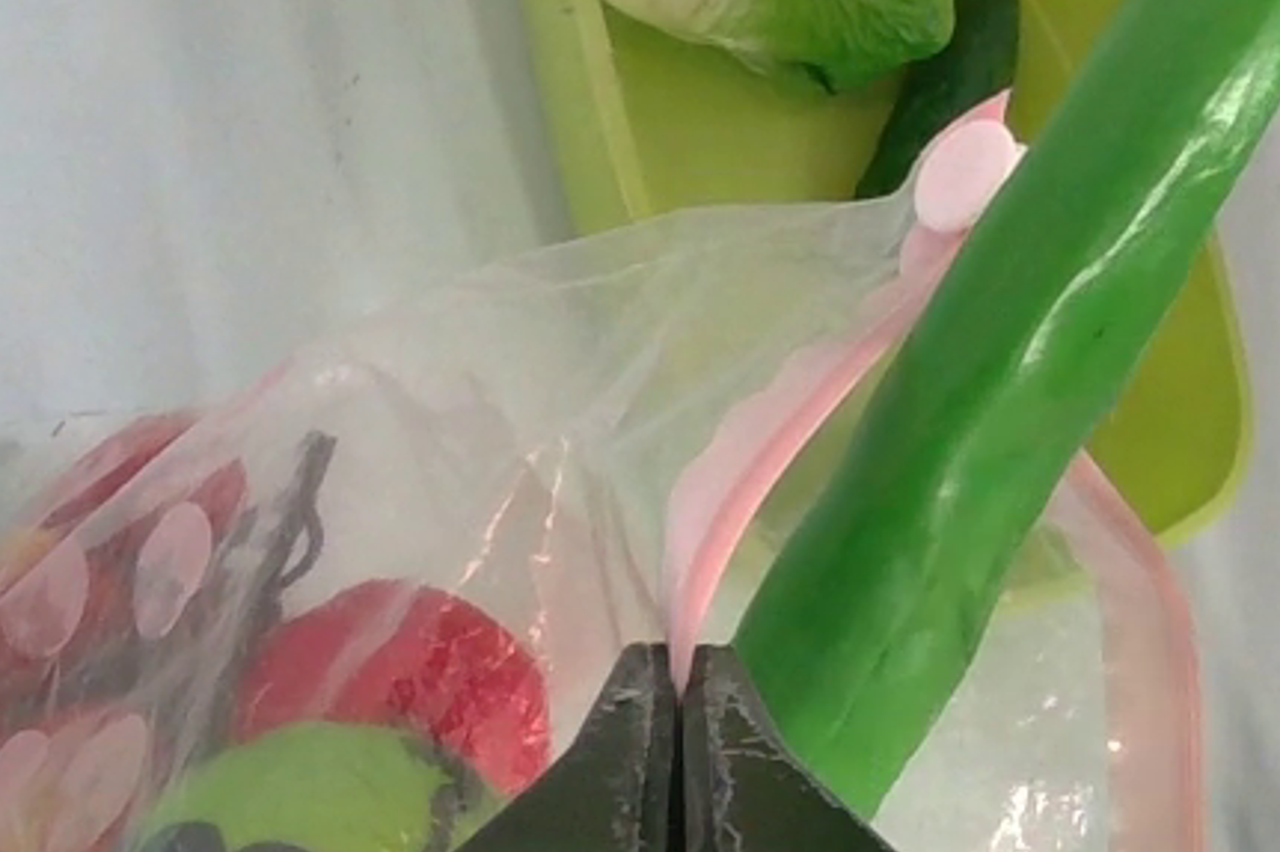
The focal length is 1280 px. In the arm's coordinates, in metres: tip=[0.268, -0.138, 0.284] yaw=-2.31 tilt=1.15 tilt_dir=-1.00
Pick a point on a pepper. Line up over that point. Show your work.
Pepper: pixel (868, 613)
Spot straight below the gripper: (236, 741)
Error right in the picture ≈ 0.023 m
Error up in the picture ≈ 0.007 m
Picture right, in the arm's axes = (cos(yaw), sin(yaw)) = (cos(-2.31), sin(-2.31)) = (-0.674, -0.739)
Picture up, in the arm's axes = (-sin(yaw), cos(yaw)) = (0.739, -0.674)
Move = error right × picture right + error up × picture up = 0.023 × (-0.674, -0.739) + 0.007 × (0.739, -0.674) = (-0.010, -0.022) m
Target = tip + move = (0.268, -0.138) + (-0.010, -0.022) = (0.258, -0.160) m
Distance to move = √((-0.010)² + (-0.022)²) = 0.024 m
Lined up already (within 0.02 m)? 0.024 ≥ 0.02, so no
